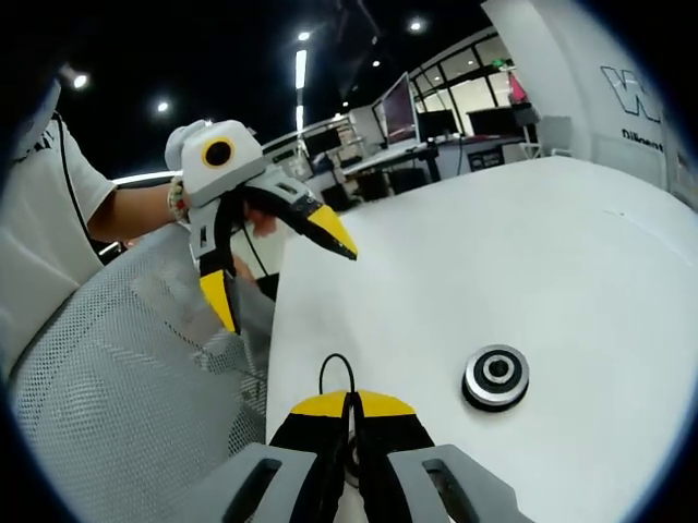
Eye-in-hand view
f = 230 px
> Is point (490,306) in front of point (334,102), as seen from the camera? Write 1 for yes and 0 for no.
1
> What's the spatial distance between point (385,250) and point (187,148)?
28.1 cm or so.
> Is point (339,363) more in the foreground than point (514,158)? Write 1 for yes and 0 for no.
1
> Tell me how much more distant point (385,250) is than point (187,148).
Roughly 19.8 cm farther from the camera.
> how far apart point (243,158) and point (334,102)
approx 486.1 cm
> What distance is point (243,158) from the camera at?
That's 16.6 cm.
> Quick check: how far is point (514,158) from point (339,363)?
Around 243.8 cm, point to point.
